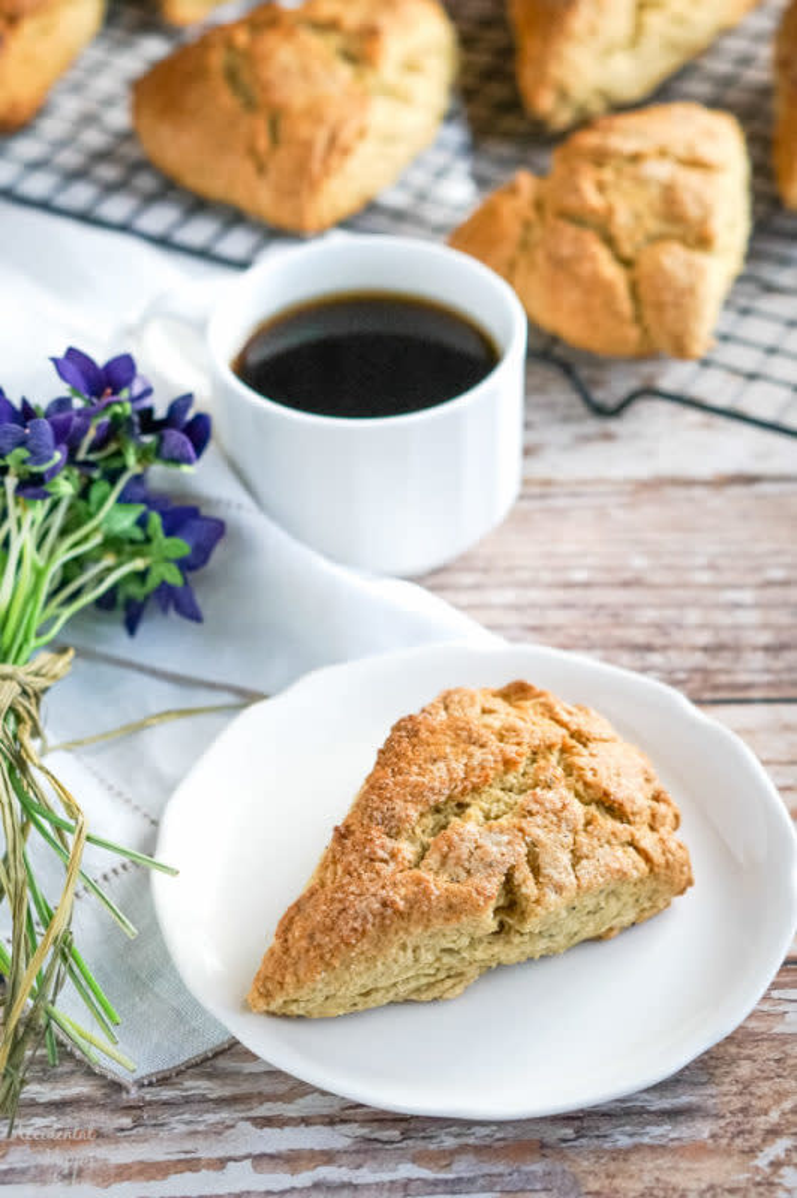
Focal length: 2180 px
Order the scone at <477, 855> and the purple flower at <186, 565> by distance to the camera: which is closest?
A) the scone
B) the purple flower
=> A
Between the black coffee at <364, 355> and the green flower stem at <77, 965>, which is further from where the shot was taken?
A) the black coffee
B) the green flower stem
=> A
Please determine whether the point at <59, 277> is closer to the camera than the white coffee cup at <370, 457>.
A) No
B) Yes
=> A
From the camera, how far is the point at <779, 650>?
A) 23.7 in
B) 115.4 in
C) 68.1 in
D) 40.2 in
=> A
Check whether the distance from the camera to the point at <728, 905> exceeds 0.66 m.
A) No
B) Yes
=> A
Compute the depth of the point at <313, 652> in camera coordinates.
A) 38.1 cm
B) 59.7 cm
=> B
